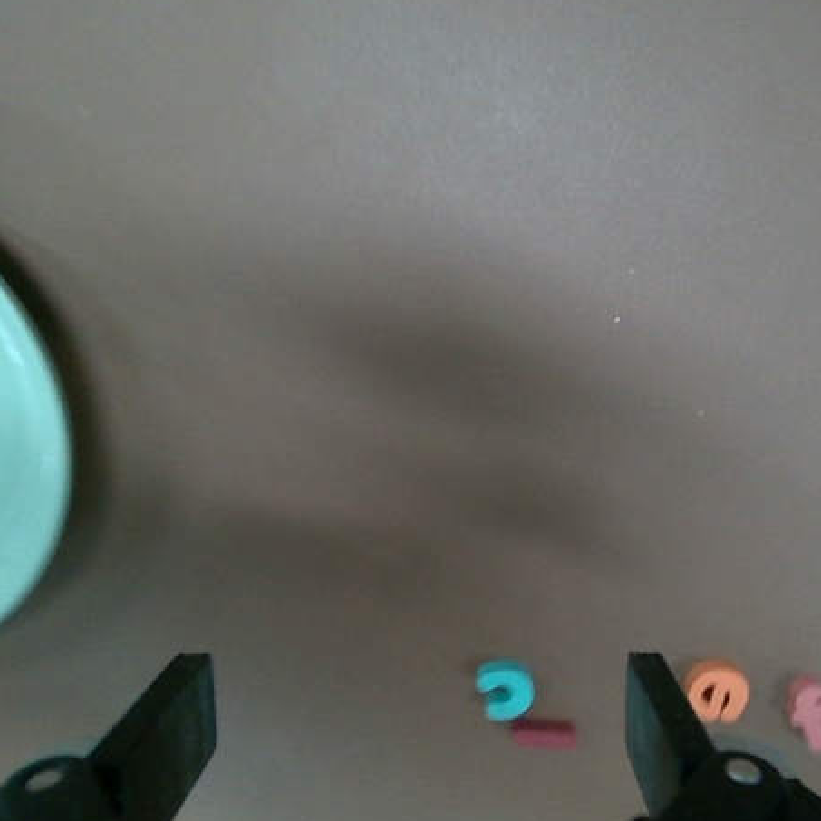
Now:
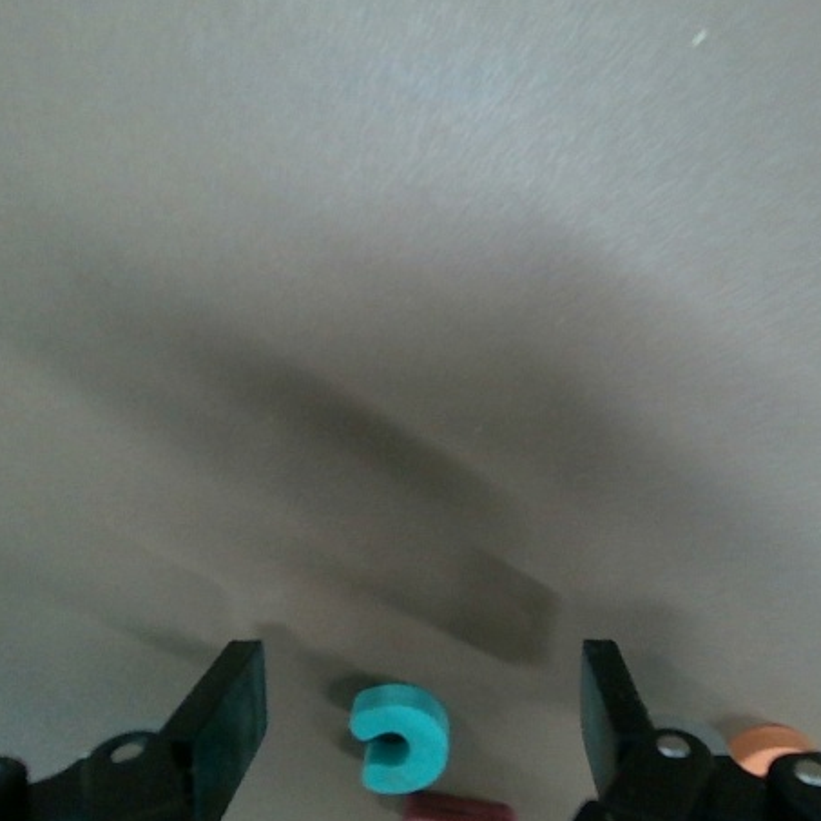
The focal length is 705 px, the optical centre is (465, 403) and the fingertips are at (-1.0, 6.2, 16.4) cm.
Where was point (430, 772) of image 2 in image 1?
[525, 704]
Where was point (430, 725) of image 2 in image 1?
[522, 679]
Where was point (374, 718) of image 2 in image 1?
[489, 679]
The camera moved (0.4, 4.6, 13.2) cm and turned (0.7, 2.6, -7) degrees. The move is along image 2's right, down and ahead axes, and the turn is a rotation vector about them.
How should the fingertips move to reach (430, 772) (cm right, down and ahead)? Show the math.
Match in image 1: (525, 704)
Lens distortion: small
Corrected for the turn = (525, 704) rotated by (-0.7, -2.6, 7) degrees = (455, 717)
Shift in y = 717 - 772 = -55 px
Pixels from centre = 717 - 403 = 314 px
Depth = (focal length × move down - pixels from centre × move ahead) / shift = (705 × 4.6 - 314 × 13.2) / (-55) = (3243 - 4144.8) / (-55) = -901.8 / (-55) = 16.4 cm
Right of the camera = (x - centre x) × depth / focal length = (430 - 465) × 16.4 / 705 = -0.8 cm
Down from the camera = (y - centre y) × depth / focal length = (772 - 403) × 16.4 / 705 = 8.6 cm
Offset = (right, down, depth) - fingertips = (-0.8, 8.6, 16.4) - (-1.0, 6.2, 16.4) = (0.2, 2.4, 0.0) cm
Between the fingers? no
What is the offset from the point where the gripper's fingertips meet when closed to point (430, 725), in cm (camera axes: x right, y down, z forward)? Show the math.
Match in image 1: (522, 679)
Lens distortion: small
Corrected for the turn = (522, 679) rotated by (-0.7, -2.6, 7) degrees = (456, 691)
Shift in y = 691 - 725 = -34 px
Pixels from centre = 691 - 403 = 288 px
Depth = (focal length × move down - pixels from centre × move ahead) / shift = (705 × 4.6 - 288 × 13.2) / (-34) = (3243 - 3801.6) / (-34) = -558.6 / (-34) = 16.4 cm
Right of the camera = (x - centre x) × depth / focal length = (430 - 465) × 16.4 / 705 = -0.8 cm
Down from the camera = (y - centre y) × depth / focal length = (725 - 403) × 16.4 / 705 = 7.5 cm
Offset = (right, down, depth) - fingertips = (-0.8, 7.5, 16.4) - (-1.0, 6.2, 16.4) = (0.2, 1.3, 0.0) cm
Between the fingers? maybe
